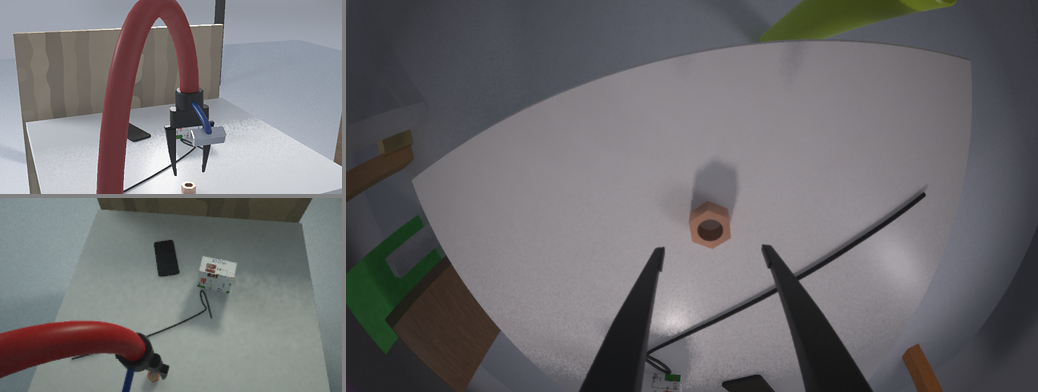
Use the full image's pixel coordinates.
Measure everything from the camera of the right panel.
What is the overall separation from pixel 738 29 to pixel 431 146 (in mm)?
1727

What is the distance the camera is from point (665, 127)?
0.181m

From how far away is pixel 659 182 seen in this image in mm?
199

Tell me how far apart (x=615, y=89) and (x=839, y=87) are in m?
0.175

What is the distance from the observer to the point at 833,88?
0.159m

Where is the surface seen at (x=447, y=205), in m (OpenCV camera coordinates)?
(-0.345, 0.013, 0.228)

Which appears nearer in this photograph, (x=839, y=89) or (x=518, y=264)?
(x=839, y=89)

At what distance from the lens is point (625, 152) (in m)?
0.190

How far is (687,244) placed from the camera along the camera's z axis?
0.731ft

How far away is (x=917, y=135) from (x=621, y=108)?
10.74 inches

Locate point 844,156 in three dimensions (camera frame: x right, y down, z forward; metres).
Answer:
(0.129, -0.034, 0.181)

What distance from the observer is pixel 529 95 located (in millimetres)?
762

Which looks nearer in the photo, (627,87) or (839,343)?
(839,343)

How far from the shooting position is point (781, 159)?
18.6 centimetres

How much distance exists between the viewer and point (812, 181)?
0.629 feet

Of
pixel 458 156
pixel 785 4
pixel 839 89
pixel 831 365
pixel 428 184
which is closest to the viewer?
pixel 831 365

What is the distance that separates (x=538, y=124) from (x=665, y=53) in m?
0.655
